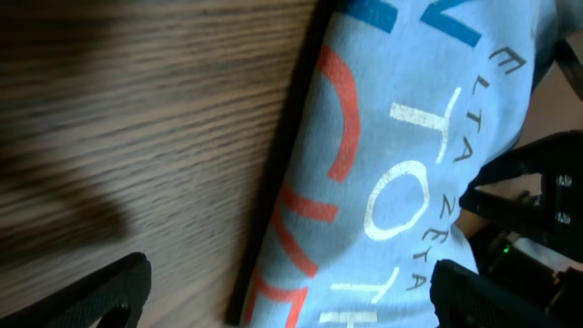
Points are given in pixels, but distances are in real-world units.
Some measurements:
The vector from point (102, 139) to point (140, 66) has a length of 0.024 m.
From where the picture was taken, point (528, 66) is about 0.130 m away.
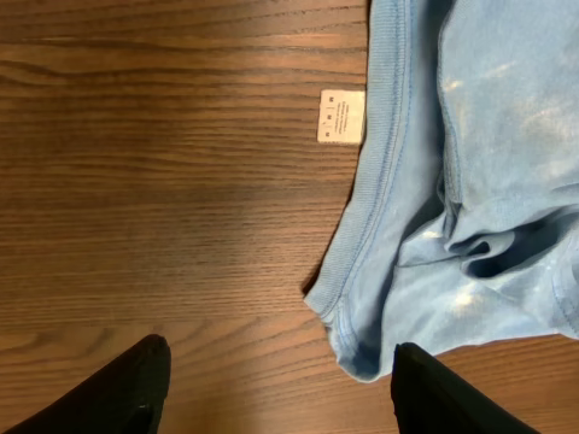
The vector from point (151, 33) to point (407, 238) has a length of 0.174 m.
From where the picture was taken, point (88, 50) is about 0.172 m away.
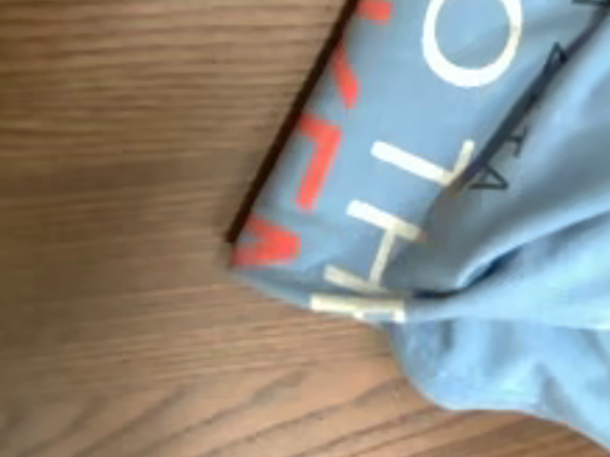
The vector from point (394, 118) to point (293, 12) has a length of 0.052 m.
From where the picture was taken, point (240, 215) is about 0.341 m away.
